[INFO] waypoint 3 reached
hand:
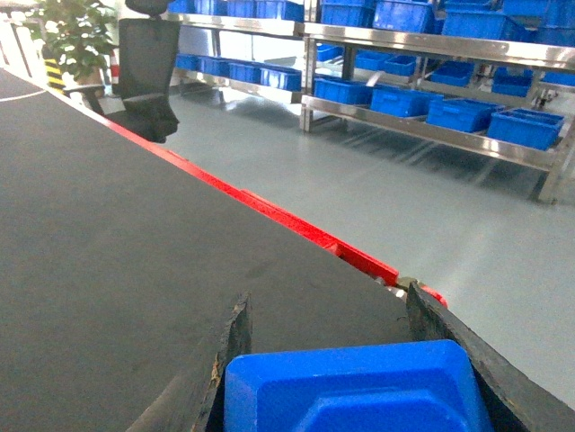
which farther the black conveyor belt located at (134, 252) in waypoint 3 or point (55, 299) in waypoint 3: the black conveyor belt located at (134, 252) in waypoint 3
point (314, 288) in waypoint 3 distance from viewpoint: 46 cm
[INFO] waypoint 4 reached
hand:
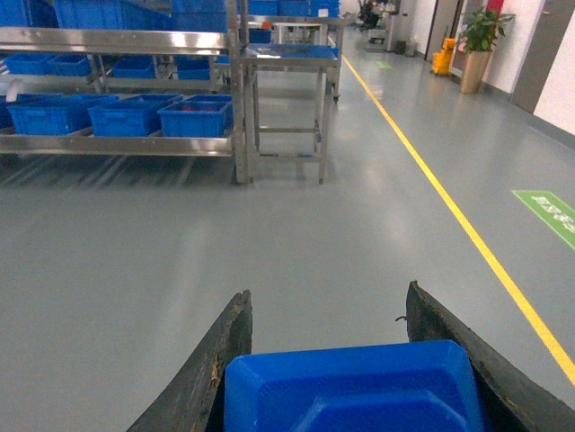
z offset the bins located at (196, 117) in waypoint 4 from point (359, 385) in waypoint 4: 196 cm
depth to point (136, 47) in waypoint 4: 178 cm
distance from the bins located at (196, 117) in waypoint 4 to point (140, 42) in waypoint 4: 44 cm
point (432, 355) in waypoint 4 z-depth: 7 cm
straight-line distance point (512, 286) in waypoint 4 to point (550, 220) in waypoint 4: 79 cm
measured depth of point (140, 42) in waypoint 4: 178 cm
